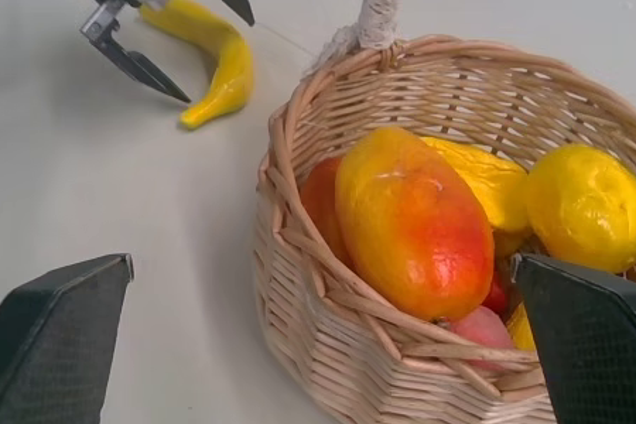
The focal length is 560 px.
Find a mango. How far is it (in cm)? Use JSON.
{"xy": [411, 219], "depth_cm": 21.5}
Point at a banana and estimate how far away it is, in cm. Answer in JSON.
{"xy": [183, 17], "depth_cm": 41.9}
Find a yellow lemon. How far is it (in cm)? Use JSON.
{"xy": [493, 177], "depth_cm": 29.0}
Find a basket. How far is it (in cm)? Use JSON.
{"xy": [393, 375], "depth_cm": 19.7}
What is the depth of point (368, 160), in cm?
24.3
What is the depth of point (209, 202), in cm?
34.1
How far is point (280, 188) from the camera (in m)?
0.224
